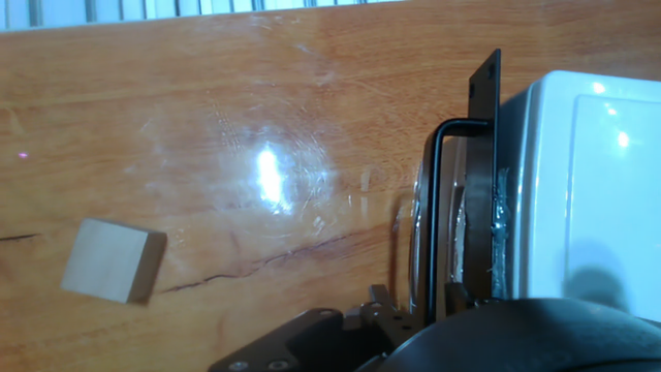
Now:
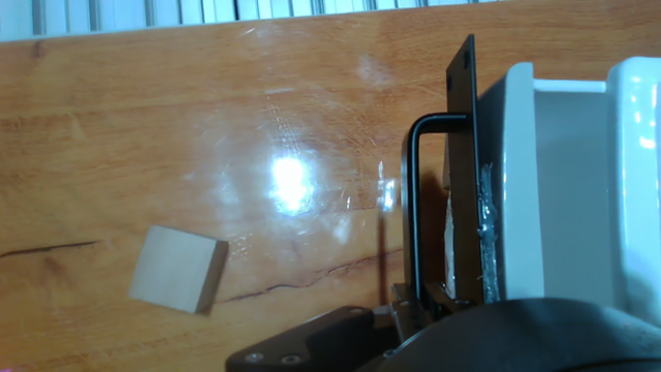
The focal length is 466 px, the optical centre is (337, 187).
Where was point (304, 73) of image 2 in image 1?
[243, 68]
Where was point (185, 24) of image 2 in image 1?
[126, 20]
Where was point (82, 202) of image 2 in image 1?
[21, 195]
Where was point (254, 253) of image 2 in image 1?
[193, 245]
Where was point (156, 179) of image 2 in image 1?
[95, 172]
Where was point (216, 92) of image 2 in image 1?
[155, 87]
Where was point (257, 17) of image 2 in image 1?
[198, 12]
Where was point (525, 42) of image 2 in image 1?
[460, 39]
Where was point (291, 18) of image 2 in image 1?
[231, 13]
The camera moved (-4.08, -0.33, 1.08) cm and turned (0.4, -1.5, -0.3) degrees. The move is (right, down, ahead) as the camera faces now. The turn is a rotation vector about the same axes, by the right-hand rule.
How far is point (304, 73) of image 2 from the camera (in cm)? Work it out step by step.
Same point in image 1: (243, 68)
Lens distortion: small
With the camera's turn undone = (243, 68) rotated by (-0.4, 1.5, 0.3) degrees = (256, 72)
Shift in x = 256 - 304 = -48 px
Pixels from centre = 256 - 337 = -81 px
Depth = (focal length * move right - pixels from centre * move ahead) / shift = (466 * (-4.08) - (-81) * 1.08) / (-48) = (-1901.28 - (-87.48)) / (-48) = -1813.8 / (-48) = 37.8 cm
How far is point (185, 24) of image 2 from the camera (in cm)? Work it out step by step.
Same point in image 1: (126, 20)
Lens distortion: small
With the camera's turn undone = (126, 20) rotated by (-0.4, 1.5, 0.3) degrees = (142, 24)
Shift in x = 142 - 185 = -43 px
Pixels from centre = 142 - 337 = -195 px
Depth = (focal length * move right - pixels from centre * move ahead) / shift = (466 * (-4.08) - (-195) * 1.08) / (-43) = (-1901.28 - (-210.6)) / (-43) = -1690.68 / (-43) = 39.3 cm
